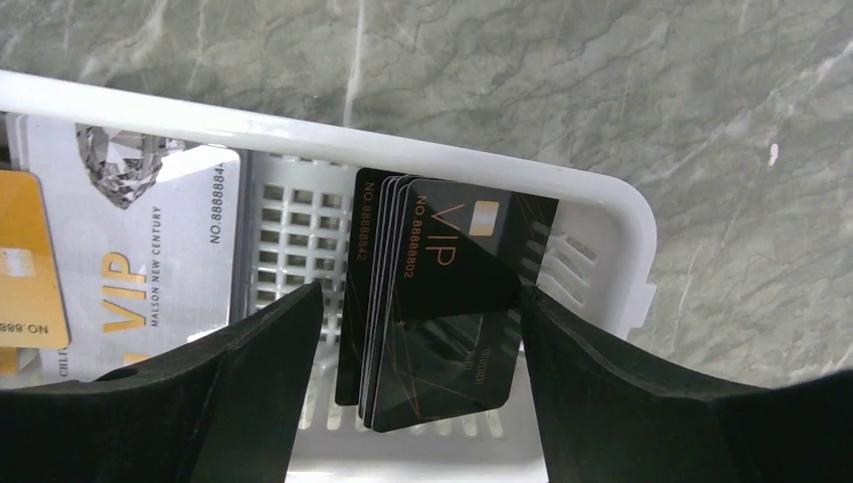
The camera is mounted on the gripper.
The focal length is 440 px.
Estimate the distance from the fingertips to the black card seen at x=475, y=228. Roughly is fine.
around 36 millimeters
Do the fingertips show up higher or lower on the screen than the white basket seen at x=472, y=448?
higher
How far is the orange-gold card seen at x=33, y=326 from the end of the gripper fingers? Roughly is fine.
around 116 millimeters
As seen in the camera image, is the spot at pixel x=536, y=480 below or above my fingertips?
below
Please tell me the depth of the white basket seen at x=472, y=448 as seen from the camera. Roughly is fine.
around 148 millimeters
